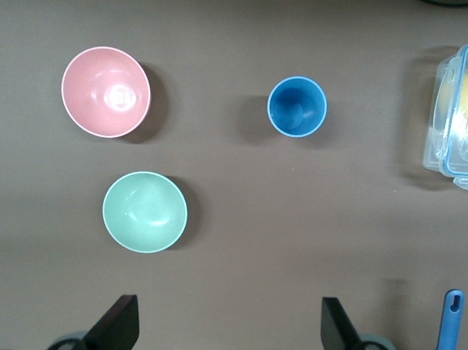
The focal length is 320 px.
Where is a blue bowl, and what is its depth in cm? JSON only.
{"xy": [297, 103], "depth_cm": 53.2}
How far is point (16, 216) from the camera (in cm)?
56.0
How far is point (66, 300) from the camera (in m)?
0.59
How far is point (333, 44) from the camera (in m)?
0.53
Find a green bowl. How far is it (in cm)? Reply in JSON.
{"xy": [143, 209], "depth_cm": 55.9}
